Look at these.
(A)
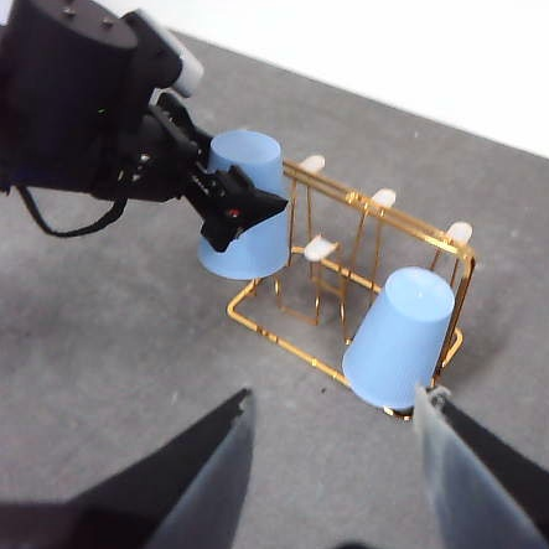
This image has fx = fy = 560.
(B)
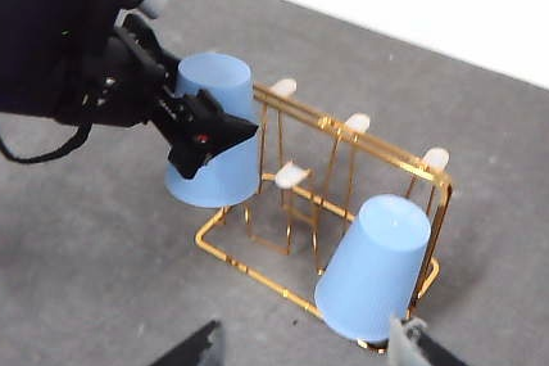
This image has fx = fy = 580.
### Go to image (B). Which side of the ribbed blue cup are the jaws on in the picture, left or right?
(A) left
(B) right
(A) left

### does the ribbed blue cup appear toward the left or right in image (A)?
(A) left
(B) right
(B) right

